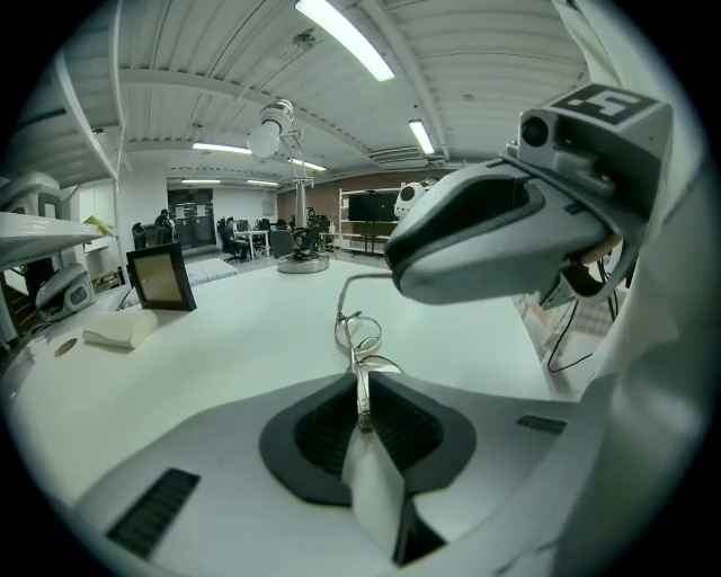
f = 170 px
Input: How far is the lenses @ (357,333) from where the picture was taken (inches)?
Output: 7.8 inches.
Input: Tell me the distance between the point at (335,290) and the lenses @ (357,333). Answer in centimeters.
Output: 14.1 centimeters.
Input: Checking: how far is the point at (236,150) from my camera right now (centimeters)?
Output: 232.9 centimeters.
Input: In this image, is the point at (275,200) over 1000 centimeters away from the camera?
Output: No.
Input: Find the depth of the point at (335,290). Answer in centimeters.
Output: 32.4 centimeters.
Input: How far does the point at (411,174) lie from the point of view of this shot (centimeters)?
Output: 381.6 centimeters.
